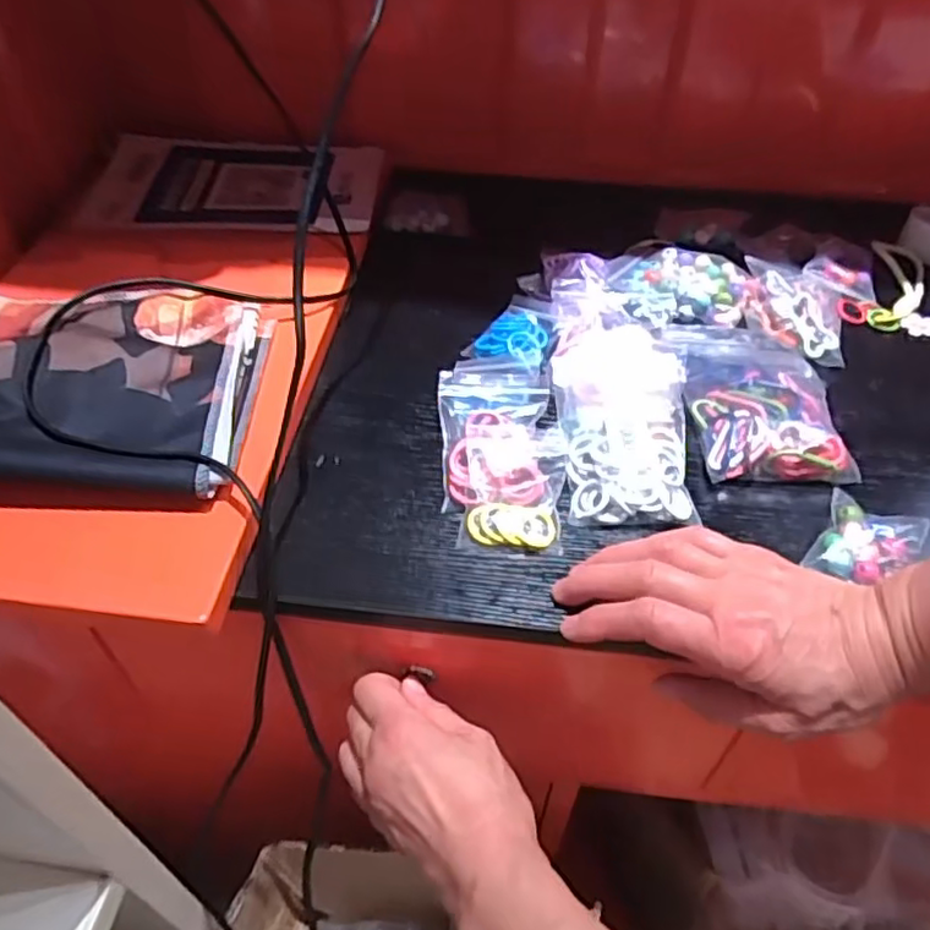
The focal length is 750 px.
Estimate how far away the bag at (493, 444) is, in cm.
47.1
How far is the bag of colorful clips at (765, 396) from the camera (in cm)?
49.9
